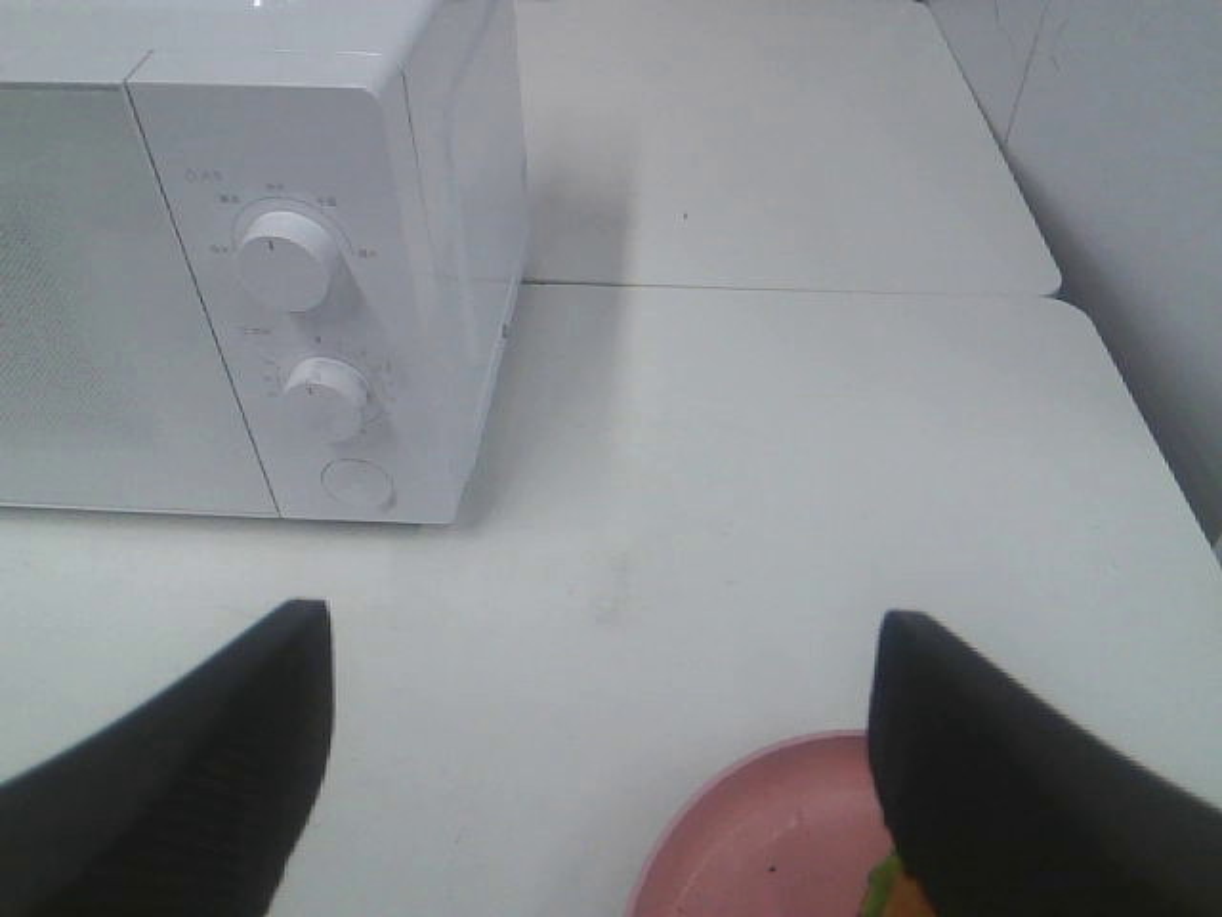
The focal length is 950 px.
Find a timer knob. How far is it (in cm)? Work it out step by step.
Pixel: (291, 258)
Endpoints: (265, 305), (309, 218)
Size in pixels = √((309 - 265)² + (305 - 218)²) = 97 px
Real size ≈ 4.0 cm
Distance = focal length · real size / size in pixels = 950 · 4.0 / 97 = 39.2 cm
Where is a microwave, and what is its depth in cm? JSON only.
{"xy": [264, 195], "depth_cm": 37.1}
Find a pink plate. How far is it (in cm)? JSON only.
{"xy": [783, 839], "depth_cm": 38.5}
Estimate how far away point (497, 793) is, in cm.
40.8
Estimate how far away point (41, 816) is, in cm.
6.8
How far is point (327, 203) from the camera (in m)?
0.372
